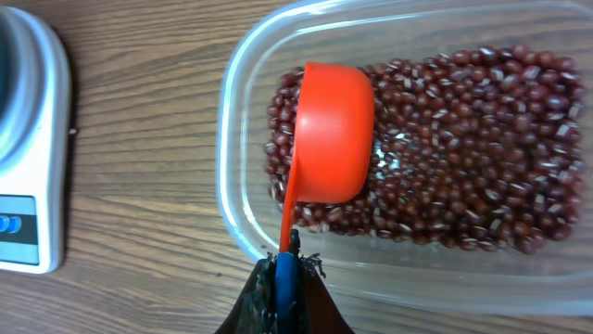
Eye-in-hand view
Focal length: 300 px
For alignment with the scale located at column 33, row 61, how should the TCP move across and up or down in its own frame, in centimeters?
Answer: To line the gripper up with the scale located at column 33, row 61 in its own frame, it should move 20.1 centimeters to the left and 4.9 centimeters up.
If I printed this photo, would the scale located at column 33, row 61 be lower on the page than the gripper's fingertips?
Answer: No.
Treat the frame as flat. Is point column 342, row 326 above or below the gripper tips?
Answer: In the frame, point column 342, row 326 is below the gripper tips.
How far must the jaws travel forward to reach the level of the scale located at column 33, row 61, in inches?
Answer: Close to 6.6 inches.
